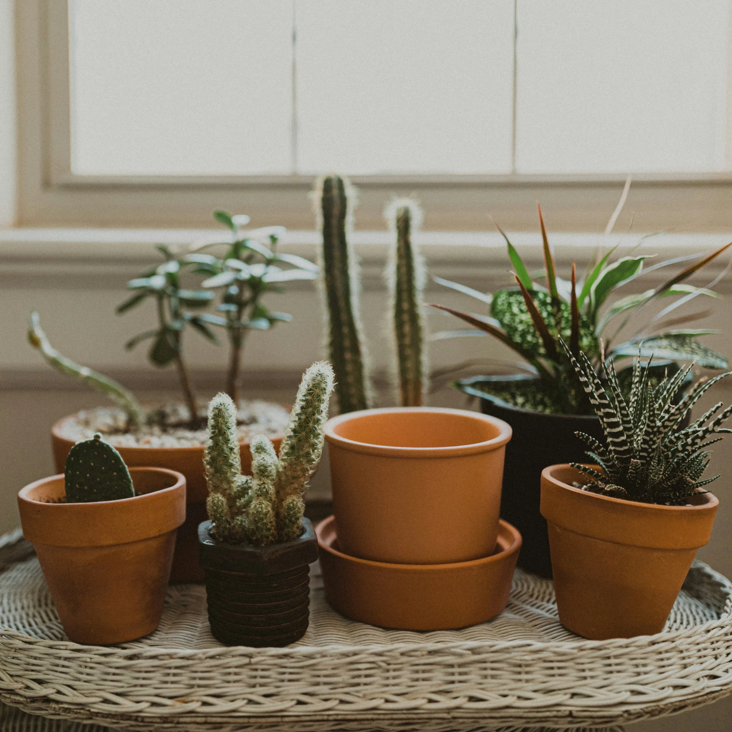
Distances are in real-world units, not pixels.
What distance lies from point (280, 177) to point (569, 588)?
33.2 inches

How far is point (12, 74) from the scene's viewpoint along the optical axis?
44.1 inches

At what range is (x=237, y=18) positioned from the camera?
1166 millimetres

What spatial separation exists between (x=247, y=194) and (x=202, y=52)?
279 mm

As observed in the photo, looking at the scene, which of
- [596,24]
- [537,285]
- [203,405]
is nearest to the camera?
[537,285]

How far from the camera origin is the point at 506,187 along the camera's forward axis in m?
1.13

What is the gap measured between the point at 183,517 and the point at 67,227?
0.77 meters

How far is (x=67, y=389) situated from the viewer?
1.04m

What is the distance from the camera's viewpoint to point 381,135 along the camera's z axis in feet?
3.90

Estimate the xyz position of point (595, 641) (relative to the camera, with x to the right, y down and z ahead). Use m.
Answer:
(0.19, 0.23, 0.55)

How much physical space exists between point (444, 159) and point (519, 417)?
25.7 inches

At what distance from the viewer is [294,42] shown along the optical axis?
3.77 feet

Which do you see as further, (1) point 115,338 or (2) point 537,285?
(1) point 115,338

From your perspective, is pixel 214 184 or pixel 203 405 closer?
pixel 203 405

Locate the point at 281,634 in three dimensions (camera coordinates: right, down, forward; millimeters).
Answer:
(-74, 233, 569)

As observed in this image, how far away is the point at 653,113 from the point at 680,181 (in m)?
0.15

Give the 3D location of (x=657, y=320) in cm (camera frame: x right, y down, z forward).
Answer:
(40, -6, 90)

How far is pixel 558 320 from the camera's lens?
2.27 feet

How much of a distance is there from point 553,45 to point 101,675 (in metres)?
1.14

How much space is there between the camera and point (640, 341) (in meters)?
0.74

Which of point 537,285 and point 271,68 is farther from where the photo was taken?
point 271,68

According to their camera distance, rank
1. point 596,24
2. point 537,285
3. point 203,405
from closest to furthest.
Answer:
1. point 537,285
2. point 203,405
3. point 596,24

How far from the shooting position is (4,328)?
1006mm
